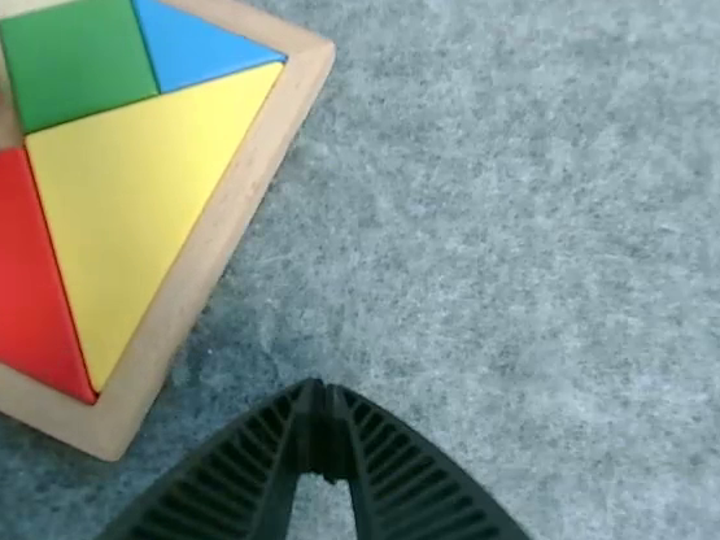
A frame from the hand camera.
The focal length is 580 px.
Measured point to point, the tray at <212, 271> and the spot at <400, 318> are 4.8 centimetres apart.
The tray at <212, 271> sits 14.2 centimetres from the camera.
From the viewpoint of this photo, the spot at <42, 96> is 15.0 centimetres away.
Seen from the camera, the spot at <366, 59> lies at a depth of 16.8 centimetres.
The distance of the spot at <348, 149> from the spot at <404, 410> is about 7.1 centimetres.
